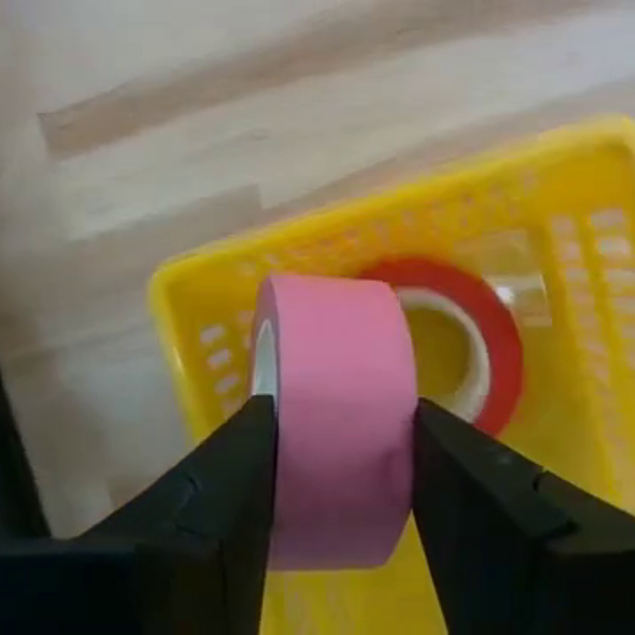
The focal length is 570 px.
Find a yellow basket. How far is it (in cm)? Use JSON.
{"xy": [544, 217], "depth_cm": 16.2}
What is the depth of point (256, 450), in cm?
8.2
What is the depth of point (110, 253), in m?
0.205
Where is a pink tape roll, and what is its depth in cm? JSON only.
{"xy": [332, 351], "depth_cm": 10.1}
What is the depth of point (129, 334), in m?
0.209
